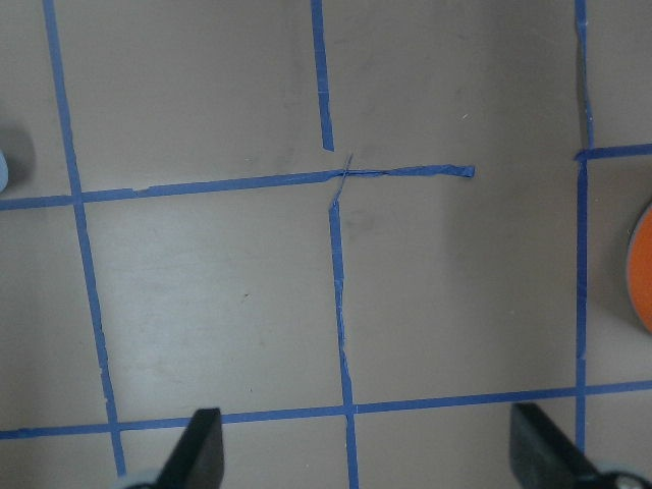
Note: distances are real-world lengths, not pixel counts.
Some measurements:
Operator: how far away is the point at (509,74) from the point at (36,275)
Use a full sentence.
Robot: The distance from the point at (36,275) to the point at (509,74) is 49.7 cm.
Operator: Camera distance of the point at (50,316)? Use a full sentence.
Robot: In camera coordinates, the point at (50,316) has a depth of 47.7 cm.
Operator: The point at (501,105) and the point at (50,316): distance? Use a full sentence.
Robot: Between the point at (501,105) and the point at (50,316), the distance is 48.8 cm.
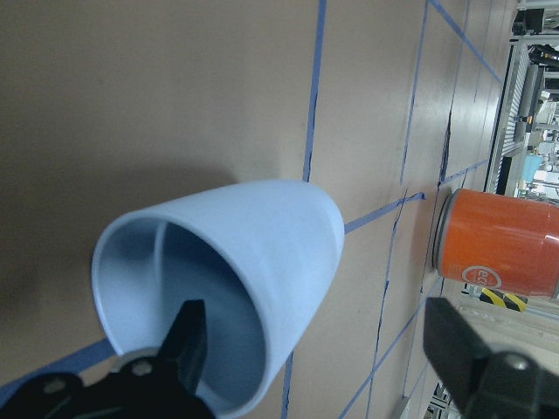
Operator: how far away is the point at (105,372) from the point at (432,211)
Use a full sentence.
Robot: The distance from the point at (432,211) to the point at (105,372) is 62.5 cm.
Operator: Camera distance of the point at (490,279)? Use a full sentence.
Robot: In camera coordinates, the point at (490,279) has a depth of 73.0 cm.
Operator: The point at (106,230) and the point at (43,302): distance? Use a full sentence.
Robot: Between the point at (106,230) and the point at (43,302), the distance is 3.2 cm.
